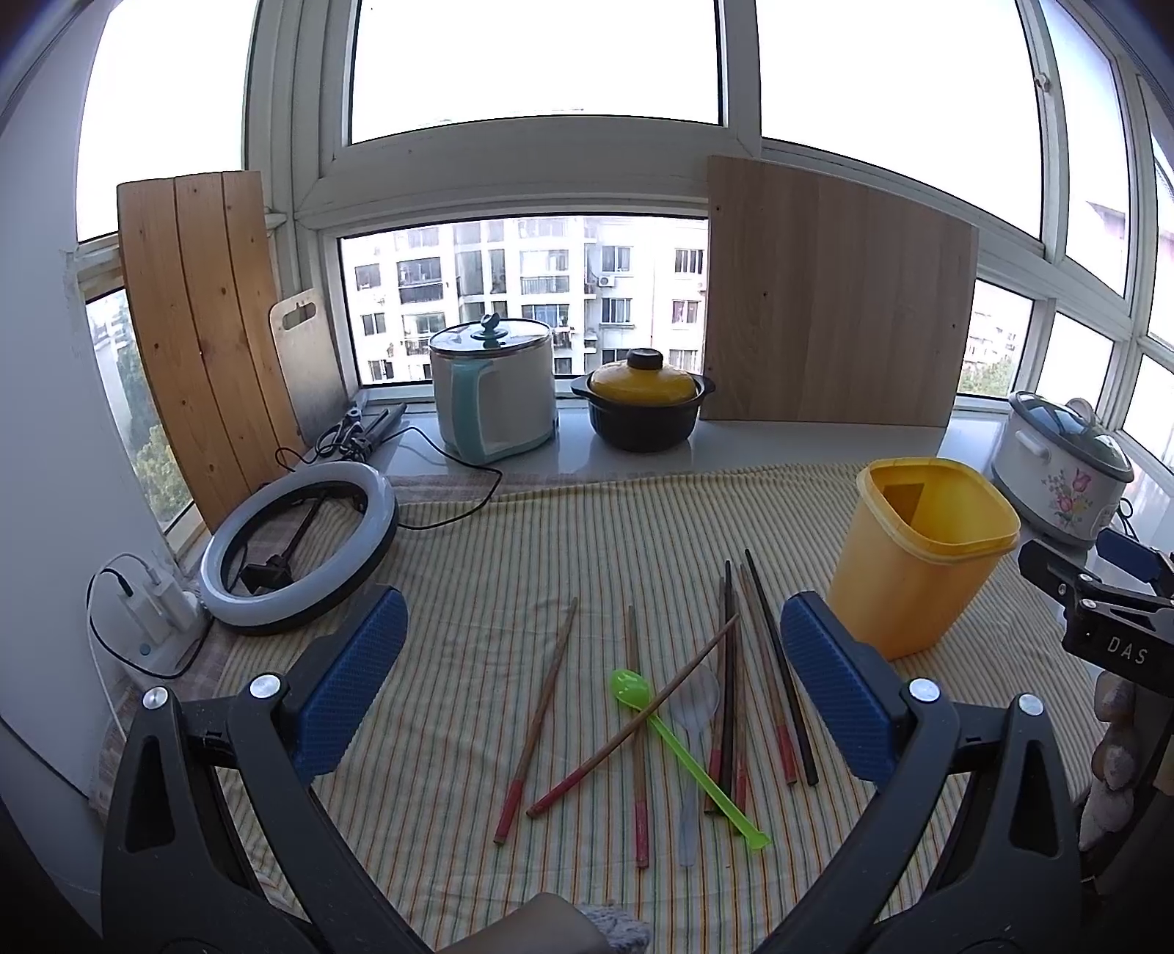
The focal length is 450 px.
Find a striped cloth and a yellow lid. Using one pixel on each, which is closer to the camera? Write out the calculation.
Striped cloth: at (413, 796), depth ~ 21.8 cm
Yellow lid: at (642, 379), depth ~ 57.7 cm
Comparison: 21.8 < 57.7
Closer to the camera: striped cloth
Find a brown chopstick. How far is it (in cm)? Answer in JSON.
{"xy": [564, 630], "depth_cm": 34.6}
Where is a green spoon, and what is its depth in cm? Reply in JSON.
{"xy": [629, 687], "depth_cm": 29.3}
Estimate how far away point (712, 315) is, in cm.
61.6
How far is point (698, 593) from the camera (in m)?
0.384
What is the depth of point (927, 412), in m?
0.683
